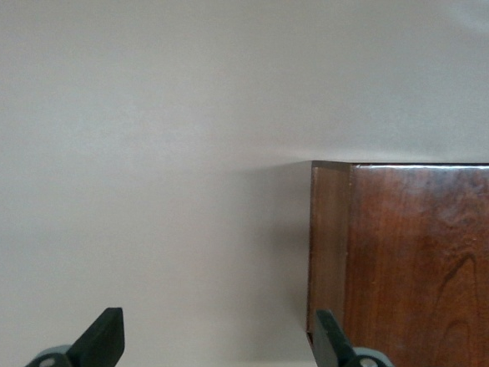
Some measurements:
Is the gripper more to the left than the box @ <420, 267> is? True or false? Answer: true
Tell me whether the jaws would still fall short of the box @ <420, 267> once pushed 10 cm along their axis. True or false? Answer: true
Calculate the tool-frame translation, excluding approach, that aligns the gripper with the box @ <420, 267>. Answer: 24.2 cm right, 4.1 cm down
